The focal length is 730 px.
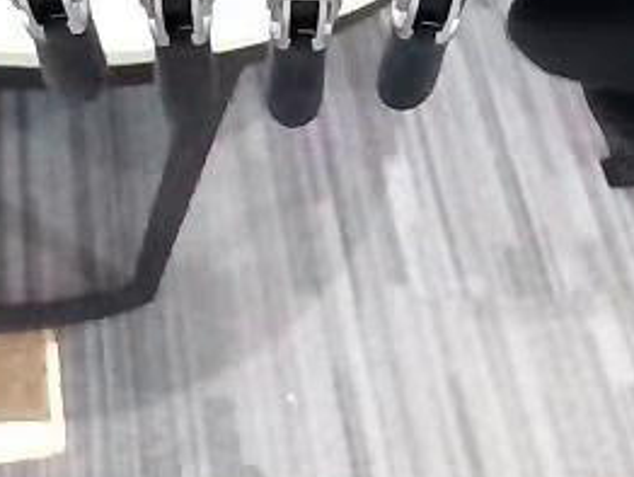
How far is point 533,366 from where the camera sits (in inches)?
29.55

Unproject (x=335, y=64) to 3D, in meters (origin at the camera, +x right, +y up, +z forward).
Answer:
(0.019, 0.192, 0.836)

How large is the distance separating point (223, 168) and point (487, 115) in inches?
12.86

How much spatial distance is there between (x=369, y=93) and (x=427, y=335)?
0.923ft

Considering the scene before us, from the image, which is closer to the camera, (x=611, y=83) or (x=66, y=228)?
(x=611, y=83)

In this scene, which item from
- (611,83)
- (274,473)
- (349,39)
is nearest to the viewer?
(611,83)

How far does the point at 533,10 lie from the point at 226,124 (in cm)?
69.1

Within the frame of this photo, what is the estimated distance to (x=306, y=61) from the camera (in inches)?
6.56

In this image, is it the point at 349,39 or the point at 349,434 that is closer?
the point at 349,434

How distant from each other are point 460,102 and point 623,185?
212 mm

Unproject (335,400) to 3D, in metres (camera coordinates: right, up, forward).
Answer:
(0.017, -0.150, 0.670)

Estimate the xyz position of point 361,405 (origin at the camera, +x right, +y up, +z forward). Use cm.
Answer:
(4.1, -15.6, 67.6)

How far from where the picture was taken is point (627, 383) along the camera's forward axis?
776 millimetres

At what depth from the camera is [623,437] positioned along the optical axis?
2.456 ft

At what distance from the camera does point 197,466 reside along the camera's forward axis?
23.79 inches

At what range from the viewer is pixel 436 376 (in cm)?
71.4

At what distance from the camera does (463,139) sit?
84.6 centimetres

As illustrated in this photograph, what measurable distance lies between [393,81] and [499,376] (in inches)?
23.77

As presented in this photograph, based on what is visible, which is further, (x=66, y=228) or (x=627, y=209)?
(x=627, y=209)

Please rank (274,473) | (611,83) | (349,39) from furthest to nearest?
1. (349,39)
2. (274,473)
3. (611,83)

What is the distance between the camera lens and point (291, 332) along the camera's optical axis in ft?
2.245

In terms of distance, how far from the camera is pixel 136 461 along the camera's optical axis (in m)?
0.590

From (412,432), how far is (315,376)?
105mm
